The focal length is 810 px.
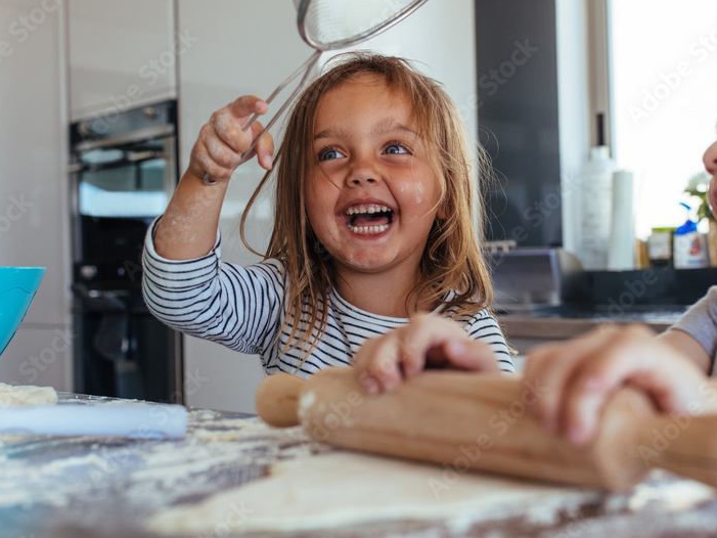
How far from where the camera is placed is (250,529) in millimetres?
367

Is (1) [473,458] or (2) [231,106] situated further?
(2) [231,106]

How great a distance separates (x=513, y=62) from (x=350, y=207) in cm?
133

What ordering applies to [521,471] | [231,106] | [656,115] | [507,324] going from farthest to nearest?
[656,115] > [507,324] > [231,106] > [521,471]

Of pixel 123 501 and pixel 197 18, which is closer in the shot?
pixel 123 501

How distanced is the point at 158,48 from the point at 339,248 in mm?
1751

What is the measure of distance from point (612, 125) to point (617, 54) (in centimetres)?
21

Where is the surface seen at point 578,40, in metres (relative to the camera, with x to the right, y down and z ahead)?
(0.63, -0.66, 2.29)

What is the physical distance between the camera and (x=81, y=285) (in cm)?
286

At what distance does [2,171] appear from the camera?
3385 millimetres

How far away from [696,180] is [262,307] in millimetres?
1335

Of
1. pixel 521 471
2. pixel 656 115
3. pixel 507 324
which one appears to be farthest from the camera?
pixel 656 115

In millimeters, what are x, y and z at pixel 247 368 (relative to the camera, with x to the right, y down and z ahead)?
(-309, 278, 2278)

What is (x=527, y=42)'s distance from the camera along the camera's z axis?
2229 mm

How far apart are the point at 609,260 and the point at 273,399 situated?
5.52 feet

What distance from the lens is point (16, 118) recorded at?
3281 mm

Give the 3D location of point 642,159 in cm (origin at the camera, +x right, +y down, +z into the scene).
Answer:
(80, -31, 223)

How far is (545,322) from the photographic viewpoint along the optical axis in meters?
1.70

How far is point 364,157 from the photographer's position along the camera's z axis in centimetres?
111

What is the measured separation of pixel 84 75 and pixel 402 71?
205cm

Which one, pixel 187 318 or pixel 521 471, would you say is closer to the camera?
pixel 521 471

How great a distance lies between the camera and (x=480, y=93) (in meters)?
2.27

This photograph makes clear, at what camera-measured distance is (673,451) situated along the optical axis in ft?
1.20
